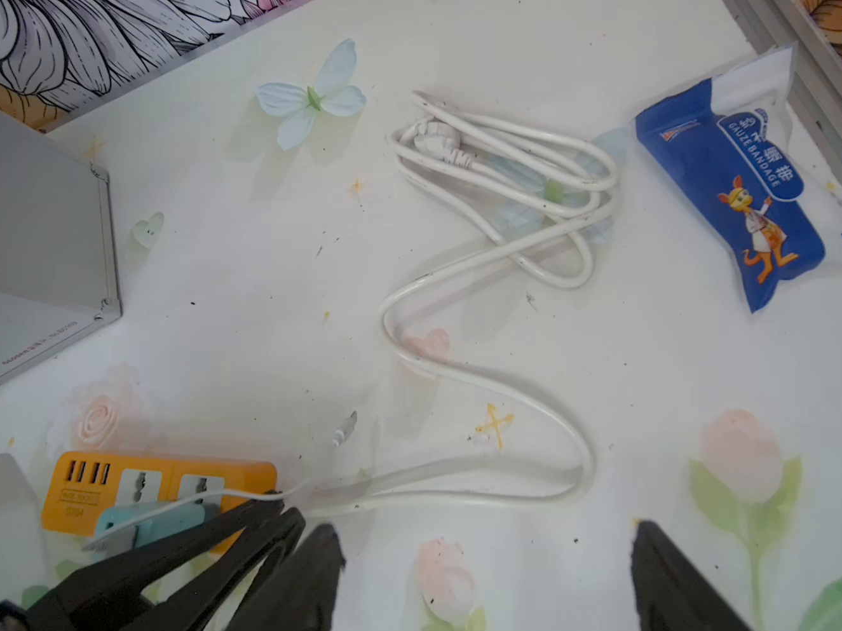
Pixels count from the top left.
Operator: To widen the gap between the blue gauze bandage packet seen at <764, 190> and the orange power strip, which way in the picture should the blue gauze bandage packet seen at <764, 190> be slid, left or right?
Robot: Right.
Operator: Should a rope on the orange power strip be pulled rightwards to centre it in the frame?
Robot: Yes.
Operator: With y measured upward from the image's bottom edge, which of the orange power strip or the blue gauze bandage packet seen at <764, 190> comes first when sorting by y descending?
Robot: The blue gauze bandage packet.
